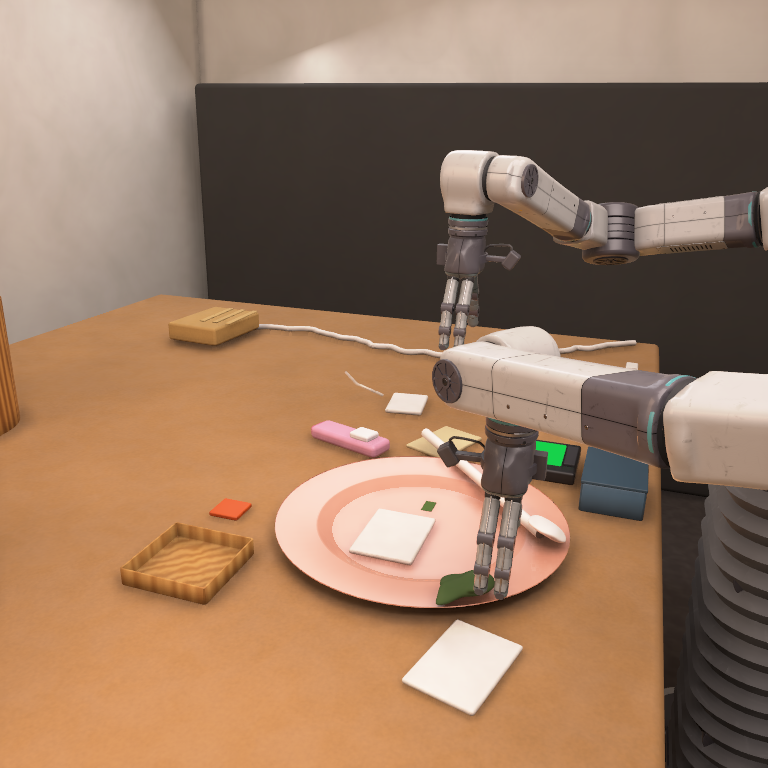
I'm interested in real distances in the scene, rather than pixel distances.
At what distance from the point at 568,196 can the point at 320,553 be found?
2.198 feet

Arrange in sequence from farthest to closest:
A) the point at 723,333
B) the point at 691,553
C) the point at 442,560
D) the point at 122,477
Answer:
the point at 723,333, the point at 691,553, the point at 122,477, the point at 442,560

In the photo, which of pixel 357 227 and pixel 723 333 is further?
pixel 357 227

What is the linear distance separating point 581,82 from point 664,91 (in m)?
0.363

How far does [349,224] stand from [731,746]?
7.402 feet

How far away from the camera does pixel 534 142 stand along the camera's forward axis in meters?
2.576

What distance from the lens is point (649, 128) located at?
2.444 meters

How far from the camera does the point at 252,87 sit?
112.37 inches

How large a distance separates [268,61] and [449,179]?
2.274 meters

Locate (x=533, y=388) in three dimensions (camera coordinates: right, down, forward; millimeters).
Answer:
(133, 4, 655)

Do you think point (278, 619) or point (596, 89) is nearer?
point (278, 619)

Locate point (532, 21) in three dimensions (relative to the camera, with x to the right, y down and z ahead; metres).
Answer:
(0.536, -1.309, 2.659)

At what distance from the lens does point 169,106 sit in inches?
116.93

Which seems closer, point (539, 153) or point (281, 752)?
point (281, 752)

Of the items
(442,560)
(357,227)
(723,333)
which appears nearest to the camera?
(442,560)

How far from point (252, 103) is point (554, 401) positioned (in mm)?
2583

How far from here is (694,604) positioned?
1188 mm

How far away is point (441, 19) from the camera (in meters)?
2.758

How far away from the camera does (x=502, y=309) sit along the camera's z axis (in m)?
2.798

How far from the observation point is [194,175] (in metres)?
3.192

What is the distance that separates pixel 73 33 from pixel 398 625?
236.2 centimetres

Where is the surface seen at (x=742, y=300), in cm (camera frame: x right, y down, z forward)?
(122.3, -28.5, 251.2)

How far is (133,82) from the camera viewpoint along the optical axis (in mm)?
2750
